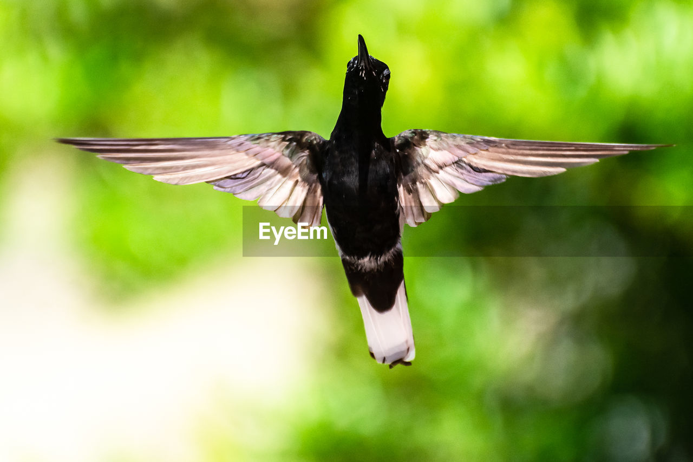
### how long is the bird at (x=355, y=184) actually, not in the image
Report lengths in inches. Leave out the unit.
5.9

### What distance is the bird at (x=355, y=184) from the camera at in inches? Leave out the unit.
7.9

